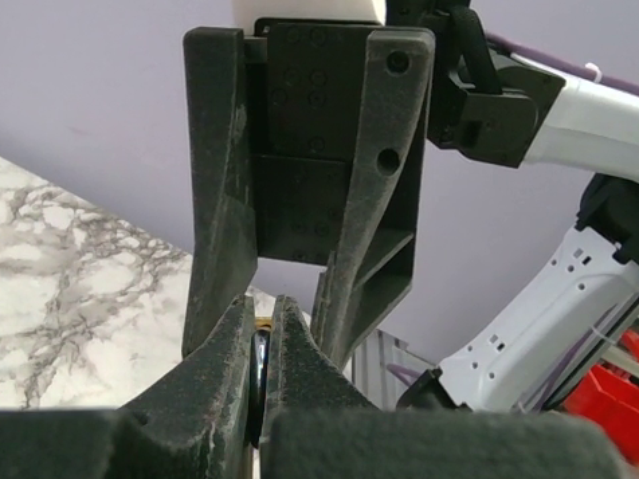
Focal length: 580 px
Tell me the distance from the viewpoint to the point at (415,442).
34 mm
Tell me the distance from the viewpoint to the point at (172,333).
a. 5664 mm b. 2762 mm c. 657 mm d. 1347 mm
c
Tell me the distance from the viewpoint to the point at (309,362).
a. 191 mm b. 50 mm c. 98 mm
c
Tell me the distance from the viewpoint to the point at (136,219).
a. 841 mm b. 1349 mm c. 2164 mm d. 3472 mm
a
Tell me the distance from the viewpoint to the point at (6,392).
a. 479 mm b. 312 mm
a
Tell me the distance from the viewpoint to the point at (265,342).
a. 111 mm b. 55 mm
a
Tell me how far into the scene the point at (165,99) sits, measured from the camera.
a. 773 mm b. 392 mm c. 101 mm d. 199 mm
a
